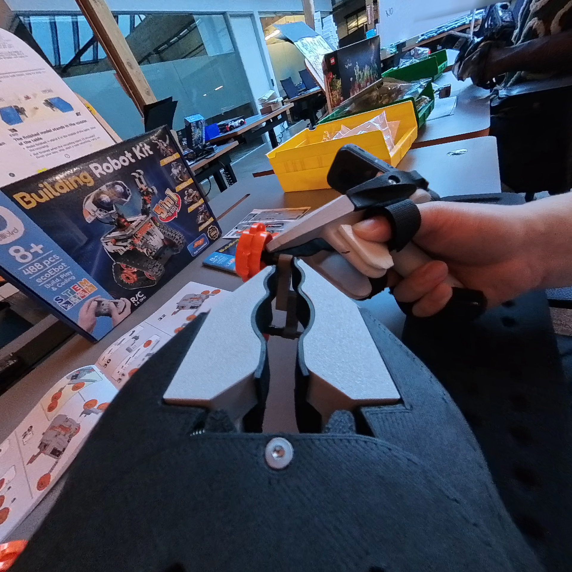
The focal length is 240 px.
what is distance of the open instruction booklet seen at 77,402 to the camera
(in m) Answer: ~0.272 m.
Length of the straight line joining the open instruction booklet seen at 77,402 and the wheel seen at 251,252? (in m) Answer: ~0.295 m.
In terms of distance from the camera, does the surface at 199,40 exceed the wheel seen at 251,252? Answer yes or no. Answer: Yes.
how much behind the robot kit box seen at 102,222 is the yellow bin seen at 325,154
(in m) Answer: ~0.147 m.
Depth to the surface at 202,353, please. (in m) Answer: ~0.077 m.
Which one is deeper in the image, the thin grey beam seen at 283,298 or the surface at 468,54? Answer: The surface at 468,54.
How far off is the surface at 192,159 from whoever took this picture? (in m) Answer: ~2.185 m.
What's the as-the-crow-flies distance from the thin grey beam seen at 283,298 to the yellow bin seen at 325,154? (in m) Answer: ~0.474 m.
